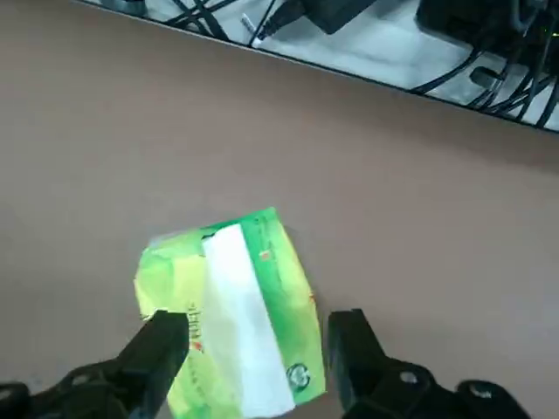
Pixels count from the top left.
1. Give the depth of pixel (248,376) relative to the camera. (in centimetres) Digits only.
20.3
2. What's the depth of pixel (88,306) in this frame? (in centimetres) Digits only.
26.6
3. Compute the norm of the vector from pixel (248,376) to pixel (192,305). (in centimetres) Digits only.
5.6
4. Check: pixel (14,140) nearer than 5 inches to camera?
no
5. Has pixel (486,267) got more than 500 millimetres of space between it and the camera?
no
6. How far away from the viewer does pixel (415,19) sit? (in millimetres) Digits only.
343
